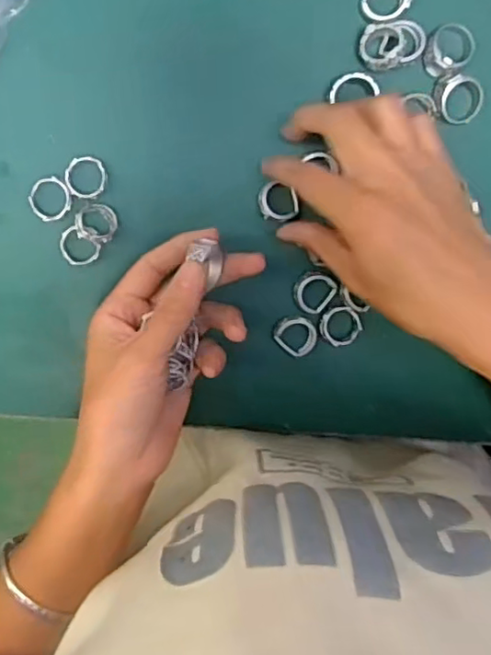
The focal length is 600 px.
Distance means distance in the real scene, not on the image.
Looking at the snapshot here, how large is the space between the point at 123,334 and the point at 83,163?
108 millimetres

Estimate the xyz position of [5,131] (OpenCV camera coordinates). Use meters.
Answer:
(-0.139, -0.114, 0.326)

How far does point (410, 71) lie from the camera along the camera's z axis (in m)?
0.353

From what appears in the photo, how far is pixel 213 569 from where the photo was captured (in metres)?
0.230

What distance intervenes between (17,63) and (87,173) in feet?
0.236

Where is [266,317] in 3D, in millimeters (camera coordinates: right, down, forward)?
(9, -6, 368)

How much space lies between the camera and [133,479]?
0.996 ft

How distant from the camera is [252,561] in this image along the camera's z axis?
22.8cm

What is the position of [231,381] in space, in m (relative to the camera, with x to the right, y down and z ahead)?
(-0.012, 0.032, 0.371)

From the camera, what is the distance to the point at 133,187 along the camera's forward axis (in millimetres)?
345

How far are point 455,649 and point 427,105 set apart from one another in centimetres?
26.9

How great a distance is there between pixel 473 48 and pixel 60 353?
0.946 ft

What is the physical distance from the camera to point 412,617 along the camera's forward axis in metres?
0.220

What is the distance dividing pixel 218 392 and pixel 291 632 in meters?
0.176

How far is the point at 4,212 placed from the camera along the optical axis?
0.336 metres

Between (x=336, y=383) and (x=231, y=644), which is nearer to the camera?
(x=231, y=644)

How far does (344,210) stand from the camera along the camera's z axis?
0.295 meters

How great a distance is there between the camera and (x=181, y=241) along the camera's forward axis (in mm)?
314

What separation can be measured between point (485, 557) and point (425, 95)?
240mm
